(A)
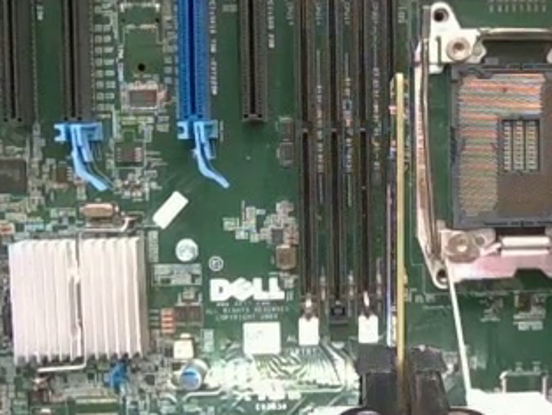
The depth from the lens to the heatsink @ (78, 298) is 25 cm.
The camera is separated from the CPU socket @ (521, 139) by 24 cm.
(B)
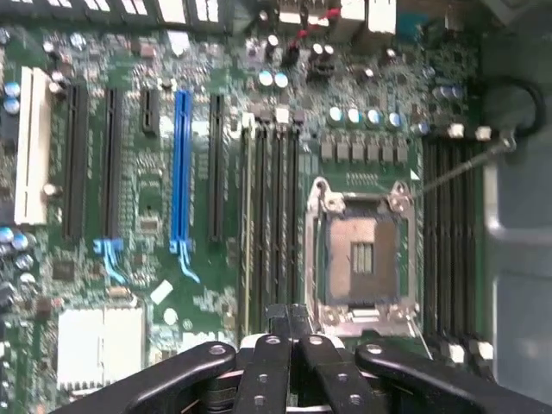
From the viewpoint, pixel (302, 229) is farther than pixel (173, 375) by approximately 13 cm.
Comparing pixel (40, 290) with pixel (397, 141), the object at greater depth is pixel (397, 141).
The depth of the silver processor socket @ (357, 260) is 22 cm.
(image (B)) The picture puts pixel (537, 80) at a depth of 20 cm.
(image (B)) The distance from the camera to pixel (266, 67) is 22 cm.
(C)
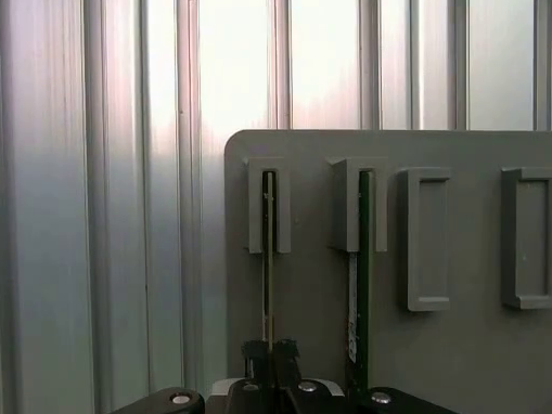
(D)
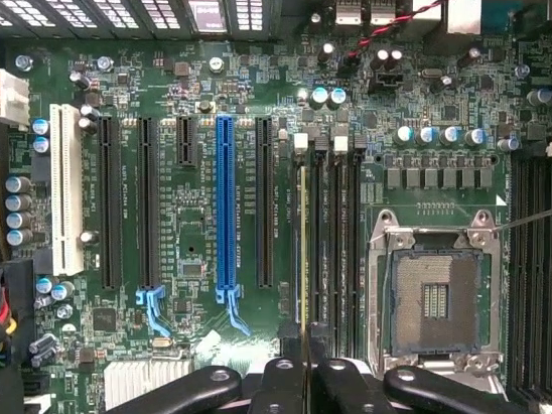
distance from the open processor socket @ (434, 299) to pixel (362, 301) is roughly 4 cm
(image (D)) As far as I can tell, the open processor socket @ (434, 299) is 22 cm from the camera.
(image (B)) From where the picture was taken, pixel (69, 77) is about 20 cm away.
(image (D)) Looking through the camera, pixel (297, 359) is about 11 cm away.
